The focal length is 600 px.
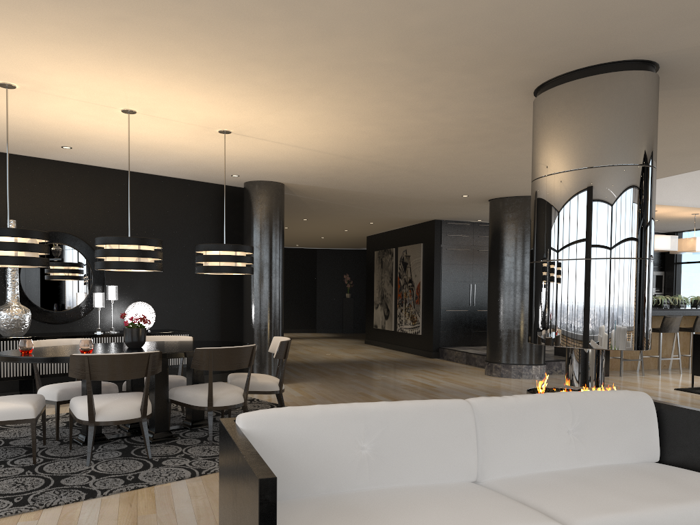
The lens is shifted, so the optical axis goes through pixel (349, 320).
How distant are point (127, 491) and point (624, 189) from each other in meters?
3.66

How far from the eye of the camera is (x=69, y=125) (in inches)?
215

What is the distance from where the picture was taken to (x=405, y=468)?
7.70 ft

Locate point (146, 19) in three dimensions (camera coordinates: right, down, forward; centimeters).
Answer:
(-112, -166, 332)

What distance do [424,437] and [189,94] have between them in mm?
3436

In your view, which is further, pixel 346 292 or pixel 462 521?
pixel 346 292

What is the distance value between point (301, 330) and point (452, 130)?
14.3m

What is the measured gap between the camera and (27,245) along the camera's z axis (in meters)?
4.30

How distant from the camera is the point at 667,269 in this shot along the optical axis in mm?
13714

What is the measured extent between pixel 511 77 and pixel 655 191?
4.01 ft

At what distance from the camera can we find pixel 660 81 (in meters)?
4.19

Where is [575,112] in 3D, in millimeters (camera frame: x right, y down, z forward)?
(1495, -1375, 3993)

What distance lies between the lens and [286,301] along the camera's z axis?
19.3 meters

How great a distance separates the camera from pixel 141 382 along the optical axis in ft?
17.6

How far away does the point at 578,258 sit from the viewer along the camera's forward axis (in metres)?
4.00

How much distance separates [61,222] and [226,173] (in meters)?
2.01

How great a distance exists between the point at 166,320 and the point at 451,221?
6.31m

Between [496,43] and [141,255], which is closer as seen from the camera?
[496,43]

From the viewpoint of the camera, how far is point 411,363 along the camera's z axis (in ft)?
36.2

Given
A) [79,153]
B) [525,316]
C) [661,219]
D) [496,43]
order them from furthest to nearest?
[661,219]
[525,316]
[79,153]
[496,43]

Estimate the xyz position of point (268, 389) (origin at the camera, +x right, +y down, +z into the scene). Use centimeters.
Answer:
(-76, 65, 565)

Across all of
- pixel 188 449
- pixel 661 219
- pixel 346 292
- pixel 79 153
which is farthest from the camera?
pixel 346 292
